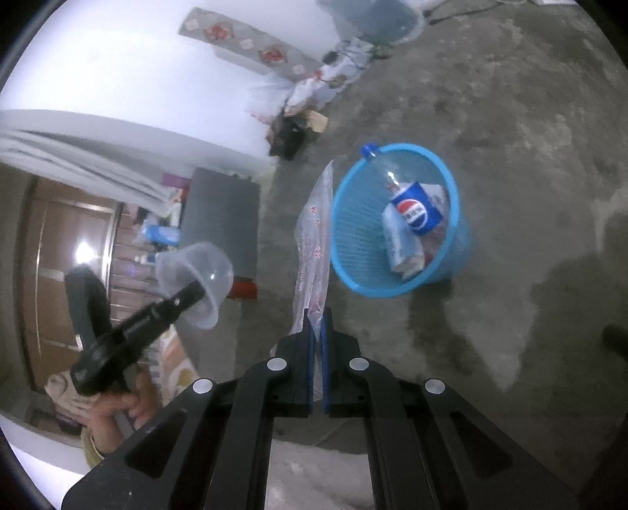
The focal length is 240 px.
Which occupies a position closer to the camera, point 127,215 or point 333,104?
point 333,104

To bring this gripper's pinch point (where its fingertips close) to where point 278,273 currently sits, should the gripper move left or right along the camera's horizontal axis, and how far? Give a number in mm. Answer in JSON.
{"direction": "left", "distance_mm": 180}

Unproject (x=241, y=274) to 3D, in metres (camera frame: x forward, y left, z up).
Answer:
(1.116, 0.381, -0.083)

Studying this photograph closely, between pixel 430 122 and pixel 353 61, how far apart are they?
48.2 cm

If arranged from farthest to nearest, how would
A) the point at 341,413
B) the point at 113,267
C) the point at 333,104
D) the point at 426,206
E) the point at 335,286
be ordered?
the point at 113,267
the point at 333,104
the point at 335,286
the point at 426,206
the point at 341,413

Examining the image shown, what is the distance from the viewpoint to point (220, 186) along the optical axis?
1.15 metres

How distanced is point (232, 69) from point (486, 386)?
172.5 centimetres

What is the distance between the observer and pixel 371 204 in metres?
0.50

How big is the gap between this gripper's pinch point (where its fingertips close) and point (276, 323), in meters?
0.88

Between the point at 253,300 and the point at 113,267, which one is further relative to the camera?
the point at 113,267

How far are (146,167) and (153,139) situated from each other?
0.27m

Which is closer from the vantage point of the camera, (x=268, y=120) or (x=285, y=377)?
(x=285, y=377)

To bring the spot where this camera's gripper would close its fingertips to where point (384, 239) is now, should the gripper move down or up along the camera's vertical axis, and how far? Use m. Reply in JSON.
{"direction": "up", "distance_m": 0.075}

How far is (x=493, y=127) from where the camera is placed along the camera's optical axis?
0.40m

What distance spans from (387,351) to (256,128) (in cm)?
122.4

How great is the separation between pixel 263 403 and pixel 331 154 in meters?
0.91

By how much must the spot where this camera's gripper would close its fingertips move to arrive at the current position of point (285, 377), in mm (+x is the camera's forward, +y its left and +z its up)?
(-50, 14, -7)

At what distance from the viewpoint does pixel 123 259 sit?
1.79m

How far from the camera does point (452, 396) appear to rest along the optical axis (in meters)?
0.06

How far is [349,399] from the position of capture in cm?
6.9

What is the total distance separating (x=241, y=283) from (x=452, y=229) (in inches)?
38.92

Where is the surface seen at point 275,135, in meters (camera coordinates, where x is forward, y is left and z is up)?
(1.000, 0.209, 0.558)

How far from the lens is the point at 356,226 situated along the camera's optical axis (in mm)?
499

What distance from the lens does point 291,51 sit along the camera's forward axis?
839 millimetres

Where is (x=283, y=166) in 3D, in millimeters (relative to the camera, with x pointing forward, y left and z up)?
(1149, 187, 453)

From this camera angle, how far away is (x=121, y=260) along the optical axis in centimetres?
176.7

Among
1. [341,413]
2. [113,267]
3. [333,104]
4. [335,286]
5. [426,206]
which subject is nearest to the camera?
[341,413]
